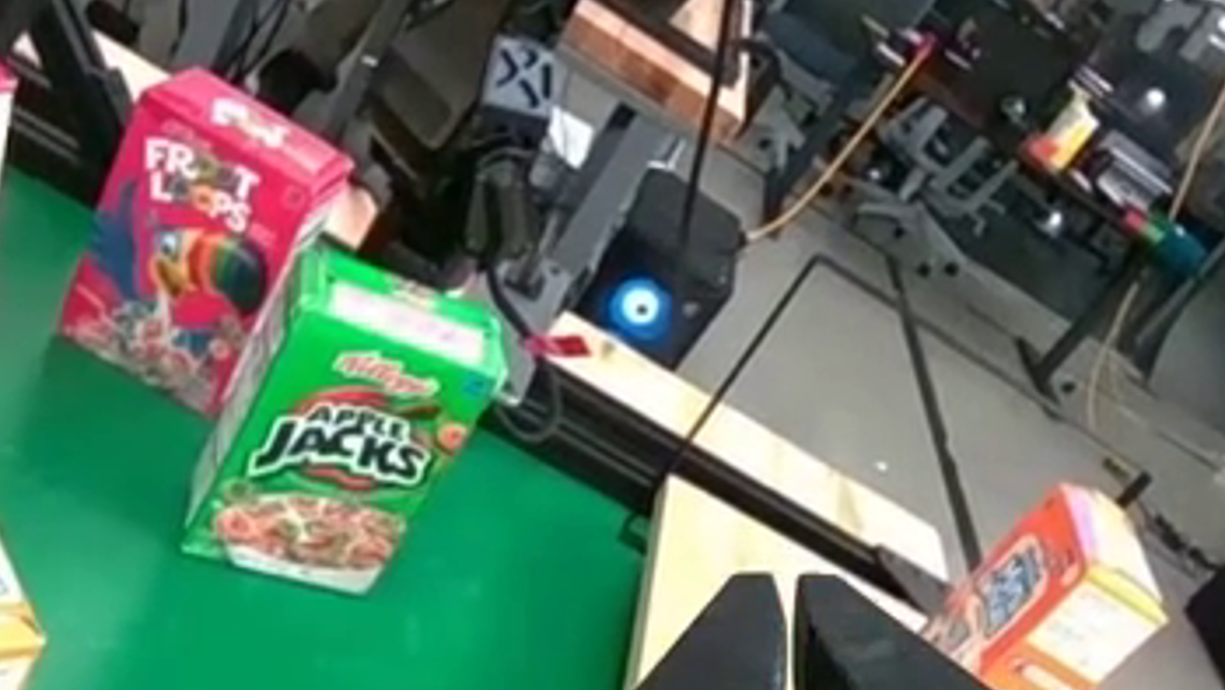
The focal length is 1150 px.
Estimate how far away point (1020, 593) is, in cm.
48.4
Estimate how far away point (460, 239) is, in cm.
55.7
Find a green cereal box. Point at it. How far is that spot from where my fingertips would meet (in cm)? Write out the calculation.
Where the fingertips would meet: pixel (807, 639), depth ≈ 10.9 cm
Green cereal box: pixel (369, 376), depth ≈ 38.9 cm
Forward = object depth − fingertip depth = 38.9 − 10.9 = 28.0 cm
Right of the fingertips ≈ -12.2 cm
Down from the fingertips ≈ -4.1 cm
Straight-line distance = √(forward² + right² + down²) = √(28.0² + (-12.2)² + (-4.1)²) = 30.8 cm
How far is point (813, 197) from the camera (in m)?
4.565
